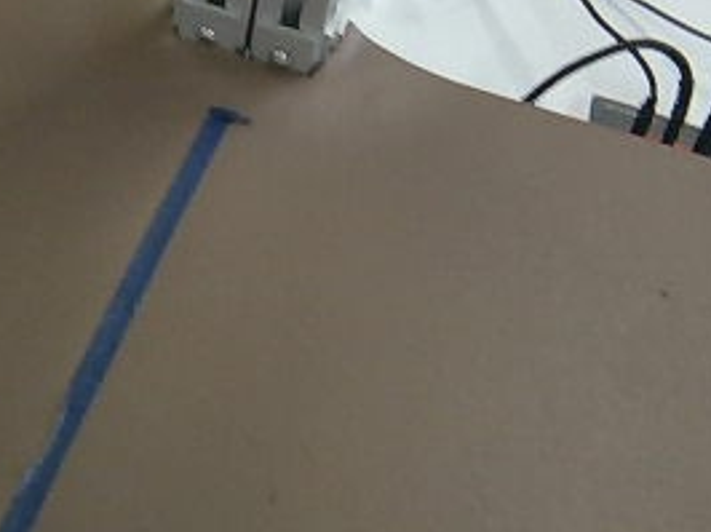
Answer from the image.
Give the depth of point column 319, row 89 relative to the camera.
20.7 inches

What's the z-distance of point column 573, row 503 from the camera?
17.1 inches

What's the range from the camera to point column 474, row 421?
17.6 inches

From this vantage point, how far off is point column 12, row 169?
18.6 inches

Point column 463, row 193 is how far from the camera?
20.0 inches

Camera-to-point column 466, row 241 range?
19.4 inches

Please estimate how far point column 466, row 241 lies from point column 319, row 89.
3.7 inches

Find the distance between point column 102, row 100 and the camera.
19.7 inches

